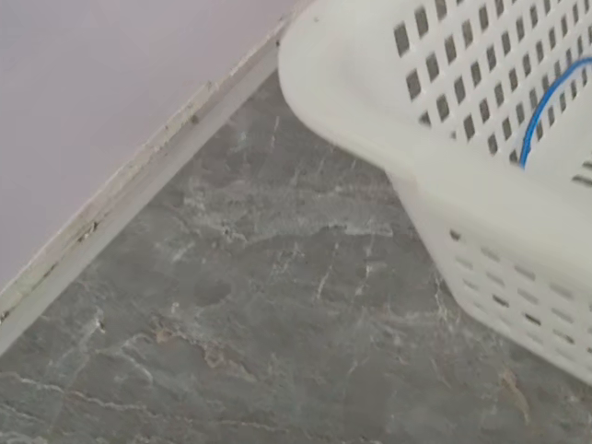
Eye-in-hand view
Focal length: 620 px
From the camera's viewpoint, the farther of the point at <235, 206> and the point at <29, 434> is the point at <235, 206>.
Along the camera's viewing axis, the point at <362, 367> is 8.4 inches out.
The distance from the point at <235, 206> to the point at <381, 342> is 3.7 inches.
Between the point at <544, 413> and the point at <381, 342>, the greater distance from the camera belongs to the point at <381, 342>.
